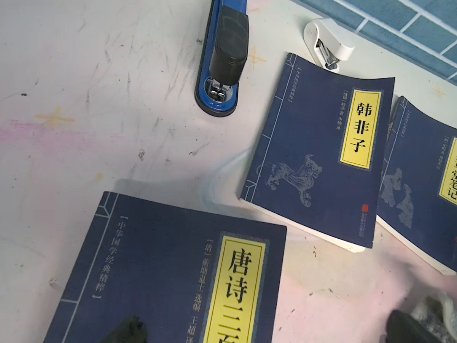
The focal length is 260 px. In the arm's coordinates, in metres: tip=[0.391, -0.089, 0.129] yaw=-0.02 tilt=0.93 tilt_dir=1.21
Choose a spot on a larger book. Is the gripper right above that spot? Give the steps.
Larger book: at (166, 310)
Going straight down, the gripper lands at: (214, 304)
Offset right in the image ≈ -0.029 m
Offset up in the image ≈ -0.003 m
Image right, in the arm's axes = (cos(yaw), sin(yaw)) = (cos(-0.02), sin(-0.02)) = (1.000, -0.020)
Image up, in the arm's axes = (-sin(yaw), cos(yaw)) = (0.020, 1.000)
Move = offset right × image right + offset up × image up = -0.029 × (1.000, -0.020) + (-0.003) × (0.020, 1.000) = (-0.029, -0.002) m
Target = tip + move = (0.391, -0.089) + (-0.029, -0.002) = (0.362, -0.091) m
Distance to move = √((-0.029)² + (-0.002)²) = 0.029 m
Lined up (within 0.02 m)? 0.029 ≥ 0.02, so no
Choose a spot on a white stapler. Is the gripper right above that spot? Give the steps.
White stapler: at (328, 40)
Going straight down, the gripper lands at: (214, 304)
Offset right in the image ≈ 0.114 m
Offset up in the image ≈ 0.257 m
Image right, in the arm's axes = (cos(yaw), sin(yaw)) = (cos(-0.02), sin(-0.02)) = (1.000, -0.020)
Image up, in the arm's axes = (-sin(yaw), cos(yaw)) = (0.020, 1.000)
Move = offset right × image right + offset up × image up = 0.114 × (1.000, -0.020) + 0.257 × (0.020, 1.000) = (0.119, 0.255) m
Target = tip + move = (0.391, -0.089) + (0.119, 0.255) = (0.510, 0.166) m
Distance to move = √(0.119² + 0.255²) = 0.281 m
Lined up (within 0.02 m)? 0.281 ≥ 0.02, so no
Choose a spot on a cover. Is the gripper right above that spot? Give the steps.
Cover: at (435, 156)
Going straight down, the gripper lands at: (214, 304)
Offset right in the image ≈ 0.277 m
Offset up in the image ≈ 0.153 m
Image right, in the arm's axes = (cos(yaw), sin(yaw)) = (cos(-0.02), sin(-0.02)) = (1.000, -0.020)
Image up, in the arm's axes = (-sin(yaw), cos(yaw)) = (0.020, 1.000)
Move = offset right × image right + offset up × image up = 0.277 × (1.000, -0.020) + 0.153 × (0.020, 1.000) = (0.280, 0.147) m
Target = tip + move = (0.391, -0.089) + (0.280, 0.147) = (0.671, 0.058) m
Distance to move = √(0.280² + 0.147²) = 0.316 m
Lined up (within 0.02 m)? 0.316 ≥ 0.02, so no
